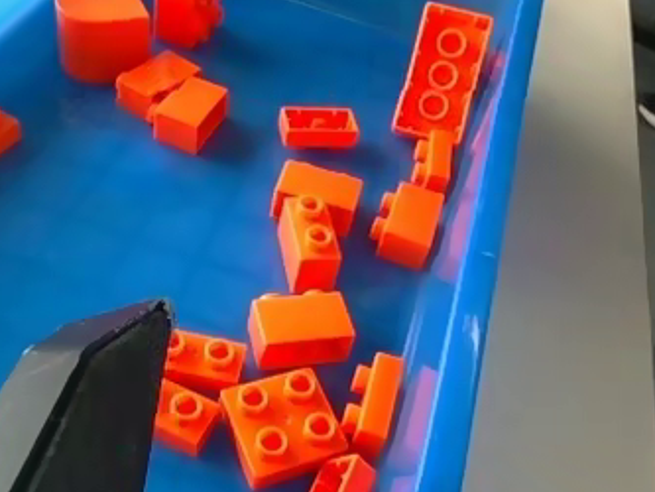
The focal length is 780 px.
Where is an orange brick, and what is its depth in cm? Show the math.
Position in the image: (299, 327)
Edges: (250, 334), (352, 325)
Size in the image = sqrt((352 - 250)^2 + (334 - 325)^2) = 102 px
True size: about 3.2 cm
Distance from the camera = focal length * true size / size in the image = 780 * 3.2 / 102 = 24.5 cm
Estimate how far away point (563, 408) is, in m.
0.264
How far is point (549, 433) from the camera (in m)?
0.255
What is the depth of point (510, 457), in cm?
24.5
